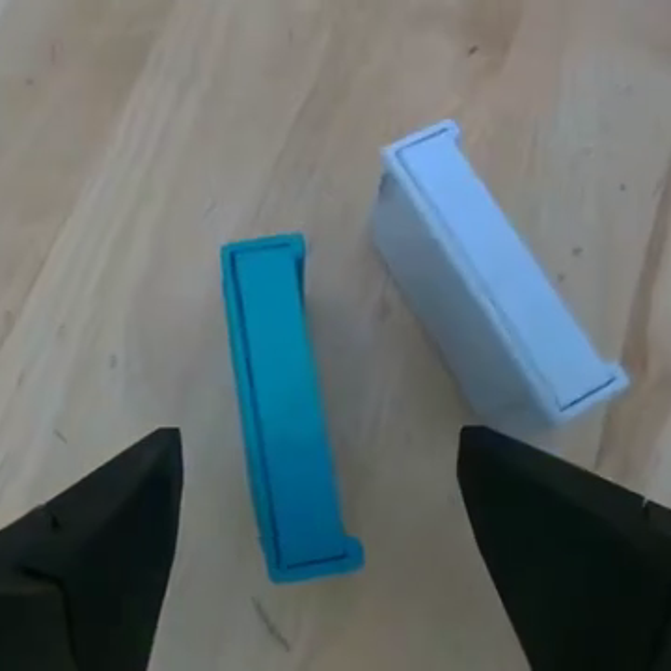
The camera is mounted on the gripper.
In the camera image, which side of the pale blue bar at (494,306) is the hand on: right or left?
a. left b. right
a

If the robot picked up the cyan bar at (286,410), which horizontal direction would it need to carry it to reach the pale blue bar at (494,306)?
a. left b. right
b

Should the gripper go up or down in the frame to retreat from the pale blue bar at (494,306)?
a. up b. down
b

The cyan bar at (286,410) won't move. To reach it, does the pale blue bar at (494,306) go up or down in the image?
a. down b. up
a

